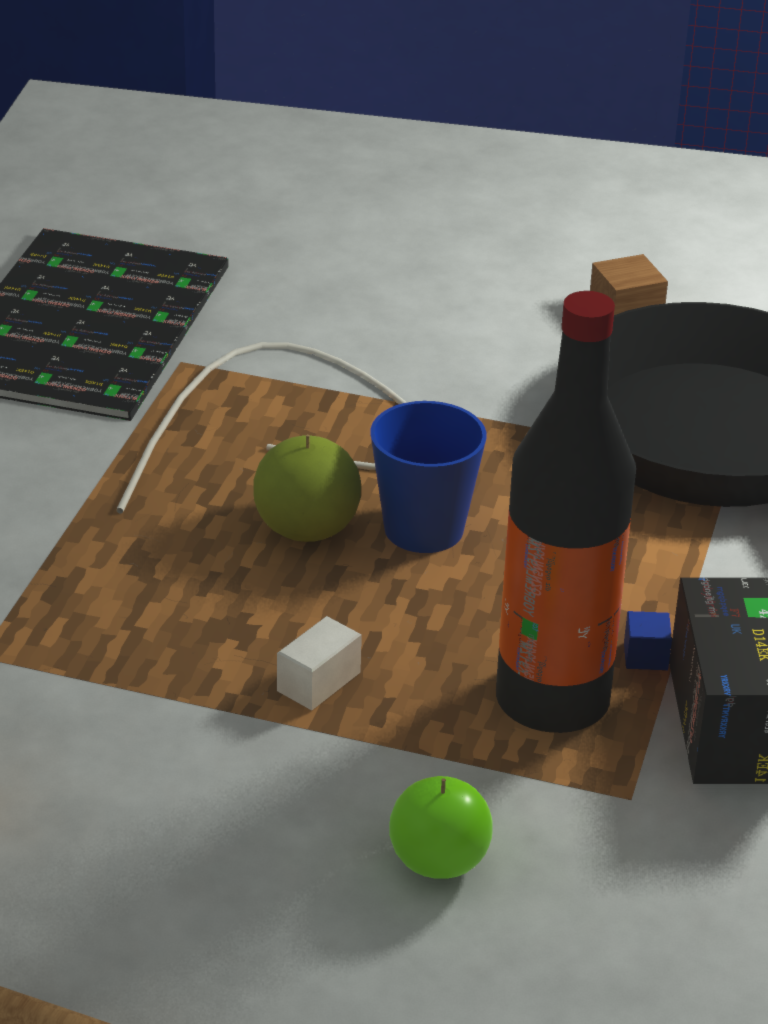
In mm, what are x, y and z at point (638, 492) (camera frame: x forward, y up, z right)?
(1738, 14, 189)

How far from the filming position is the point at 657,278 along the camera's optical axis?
1899 millimetres

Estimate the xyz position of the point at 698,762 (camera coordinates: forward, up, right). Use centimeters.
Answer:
(147.2, -15.7, 19.7)

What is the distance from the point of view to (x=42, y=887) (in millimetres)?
1396

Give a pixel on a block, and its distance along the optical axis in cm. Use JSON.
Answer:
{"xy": [319, 663], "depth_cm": 151.5}

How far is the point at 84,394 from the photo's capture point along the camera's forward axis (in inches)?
71.14

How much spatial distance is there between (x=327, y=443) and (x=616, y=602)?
279mm

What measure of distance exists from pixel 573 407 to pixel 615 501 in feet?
0.217

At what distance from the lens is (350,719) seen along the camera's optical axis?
1.525 meters

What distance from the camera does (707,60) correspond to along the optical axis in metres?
2.824

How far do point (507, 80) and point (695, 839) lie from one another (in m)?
3.027

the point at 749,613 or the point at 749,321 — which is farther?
the point at 749,321

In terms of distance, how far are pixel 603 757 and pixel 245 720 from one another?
0.762 ft

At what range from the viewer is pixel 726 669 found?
1460mm

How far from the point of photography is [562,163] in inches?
84.76

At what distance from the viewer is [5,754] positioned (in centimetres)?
148.9

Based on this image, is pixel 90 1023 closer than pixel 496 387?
Yes

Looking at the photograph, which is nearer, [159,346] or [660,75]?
[159,346]
